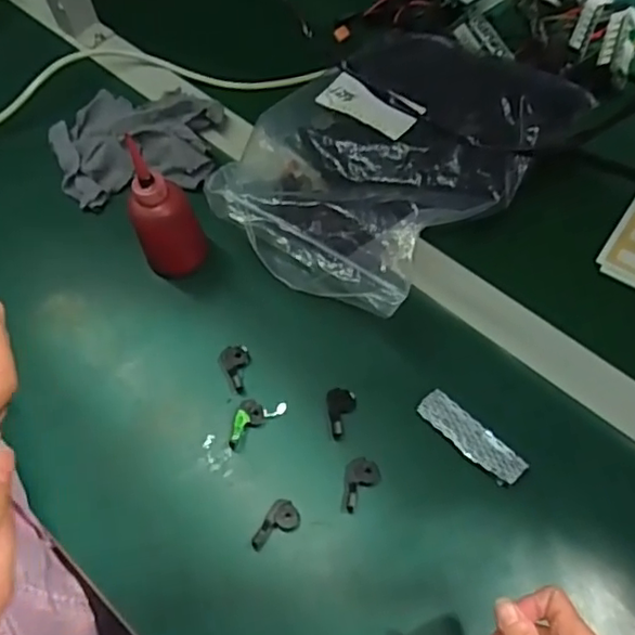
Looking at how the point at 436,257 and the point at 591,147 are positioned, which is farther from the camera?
the point at 591,147

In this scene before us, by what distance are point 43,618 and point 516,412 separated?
0.42 m

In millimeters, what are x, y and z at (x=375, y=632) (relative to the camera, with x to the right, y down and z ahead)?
(46, 249, 523)

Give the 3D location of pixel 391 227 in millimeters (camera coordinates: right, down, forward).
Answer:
(66, -80, 587)

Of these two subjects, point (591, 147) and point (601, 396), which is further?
point (591, 147)

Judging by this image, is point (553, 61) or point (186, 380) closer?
point (186, 380)

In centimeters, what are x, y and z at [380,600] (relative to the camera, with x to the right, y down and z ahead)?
(5.1, 22.8, 53.2)

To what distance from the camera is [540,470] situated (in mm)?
554

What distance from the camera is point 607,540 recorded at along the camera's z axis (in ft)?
1.74

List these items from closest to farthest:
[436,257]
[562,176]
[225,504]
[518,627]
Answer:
[518,627]
[225,504]
[436,257]
[562,176]

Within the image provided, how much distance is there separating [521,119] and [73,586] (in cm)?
61.1

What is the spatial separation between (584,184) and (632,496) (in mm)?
339

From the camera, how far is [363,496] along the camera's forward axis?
1.859 feet

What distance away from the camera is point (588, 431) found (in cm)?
57.3

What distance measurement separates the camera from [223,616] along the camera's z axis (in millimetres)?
561

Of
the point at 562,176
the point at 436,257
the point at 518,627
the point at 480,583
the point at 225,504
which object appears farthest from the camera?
the point at 562,176

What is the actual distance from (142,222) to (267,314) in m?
0.15

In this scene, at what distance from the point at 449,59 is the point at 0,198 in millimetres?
534

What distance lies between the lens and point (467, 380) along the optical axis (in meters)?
0.60

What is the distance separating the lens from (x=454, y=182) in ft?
2.19

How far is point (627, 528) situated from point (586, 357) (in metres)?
0.15

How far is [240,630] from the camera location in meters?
0.55

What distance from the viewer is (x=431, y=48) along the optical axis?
2.406 ft
